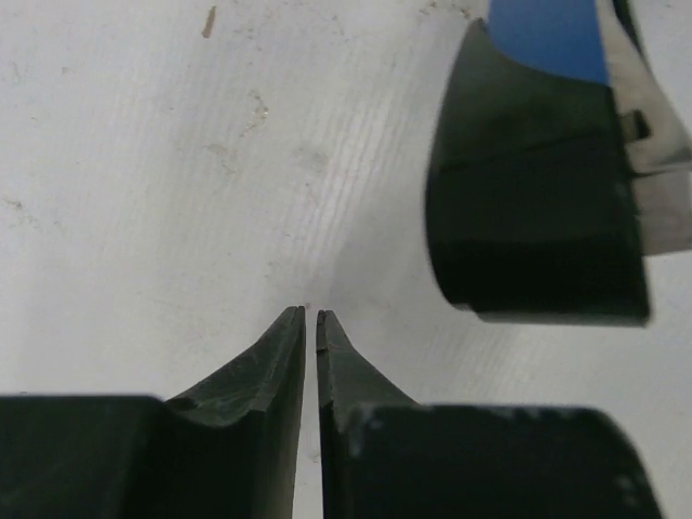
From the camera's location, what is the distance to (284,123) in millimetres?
192

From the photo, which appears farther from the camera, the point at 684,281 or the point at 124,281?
the point at 124,281

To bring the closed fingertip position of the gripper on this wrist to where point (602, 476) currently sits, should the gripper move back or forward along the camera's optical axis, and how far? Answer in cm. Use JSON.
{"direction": "back", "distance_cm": 11.8}

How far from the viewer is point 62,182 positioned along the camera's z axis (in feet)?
0.686

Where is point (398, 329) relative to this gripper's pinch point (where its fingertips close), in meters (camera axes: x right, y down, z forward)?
(0.033, 0.011, 0.053)

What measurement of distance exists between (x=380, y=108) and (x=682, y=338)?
150 millimetres

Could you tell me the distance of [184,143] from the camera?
19.9 cm

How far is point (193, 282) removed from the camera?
210mm

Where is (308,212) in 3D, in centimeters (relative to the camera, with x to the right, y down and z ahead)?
(-1.6, -2.0, 19.8)

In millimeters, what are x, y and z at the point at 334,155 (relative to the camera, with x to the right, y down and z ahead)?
(-5, -43, 192)

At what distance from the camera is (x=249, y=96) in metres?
0.192

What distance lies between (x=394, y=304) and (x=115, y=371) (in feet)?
0.459

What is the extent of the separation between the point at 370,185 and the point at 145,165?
0.100m

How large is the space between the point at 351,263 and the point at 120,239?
107 mm

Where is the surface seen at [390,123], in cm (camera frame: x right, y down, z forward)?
(1.8, -5.4, 18.7)

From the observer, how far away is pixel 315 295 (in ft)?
0.668

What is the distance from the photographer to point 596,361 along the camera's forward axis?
0.634 ft

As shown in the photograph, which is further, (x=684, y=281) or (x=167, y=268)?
(x=167, y=268)

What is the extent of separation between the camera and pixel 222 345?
105mm

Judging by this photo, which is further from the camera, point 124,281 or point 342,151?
point 124,281

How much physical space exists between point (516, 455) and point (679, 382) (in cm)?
19.7

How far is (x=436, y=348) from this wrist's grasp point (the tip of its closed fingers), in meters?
0.074

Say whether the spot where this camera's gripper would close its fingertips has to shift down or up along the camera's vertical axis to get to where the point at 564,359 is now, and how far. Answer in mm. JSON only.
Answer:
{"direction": "down", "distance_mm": 22}

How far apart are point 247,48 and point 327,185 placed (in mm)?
64

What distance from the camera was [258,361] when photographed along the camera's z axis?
111 millimetres
